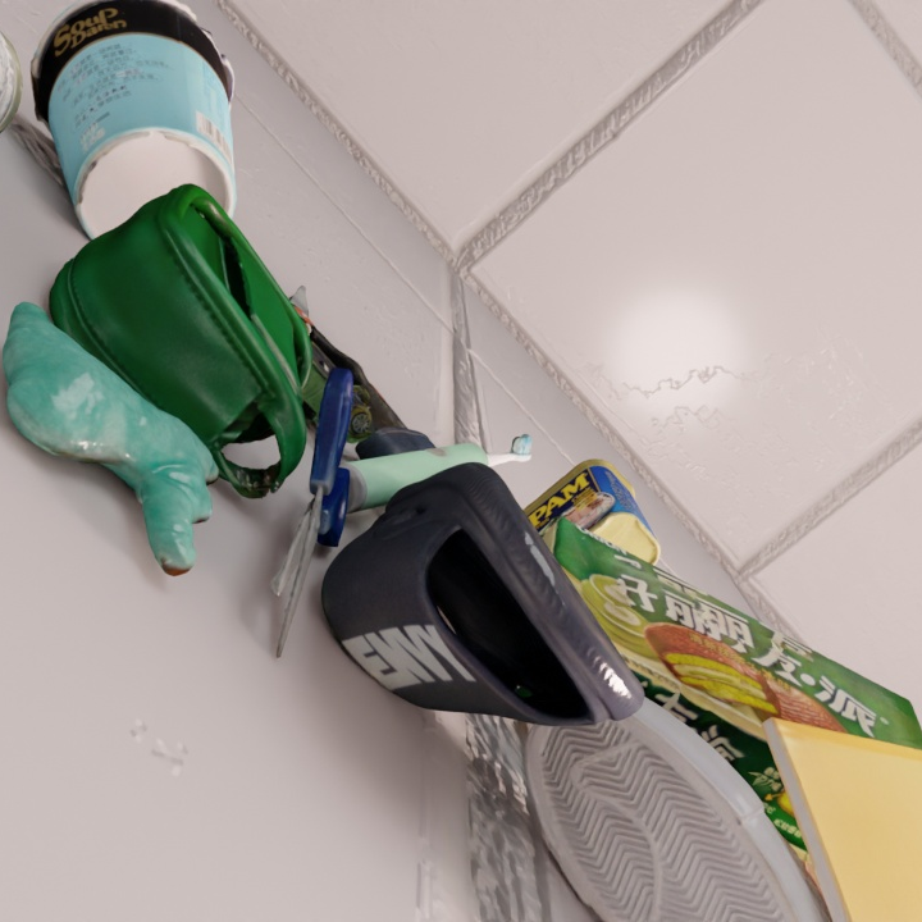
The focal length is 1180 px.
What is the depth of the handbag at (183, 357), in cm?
51.1
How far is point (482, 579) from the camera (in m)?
0.455
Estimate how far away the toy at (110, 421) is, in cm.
39.8
